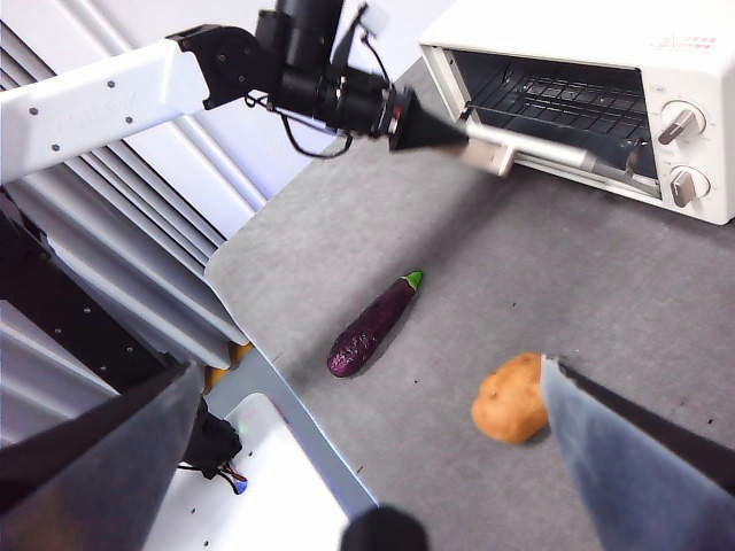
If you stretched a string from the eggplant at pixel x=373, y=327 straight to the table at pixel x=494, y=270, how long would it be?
16.1 centimeters.

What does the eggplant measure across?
4.0 centimeters.

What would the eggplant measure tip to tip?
17.2 centimeters.

